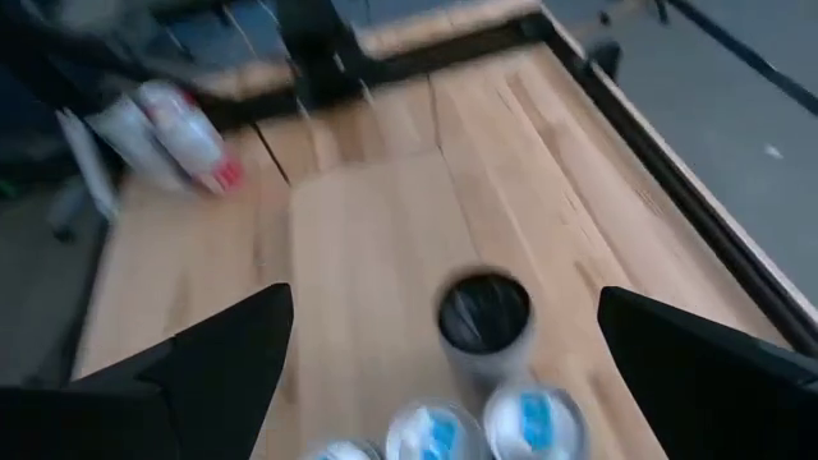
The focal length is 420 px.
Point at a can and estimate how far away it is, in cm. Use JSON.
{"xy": [534, 428], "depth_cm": 21.3}
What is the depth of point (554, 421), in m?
0.213
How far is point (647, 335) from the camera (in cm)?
8.8
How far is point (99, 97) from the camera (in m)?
0.529
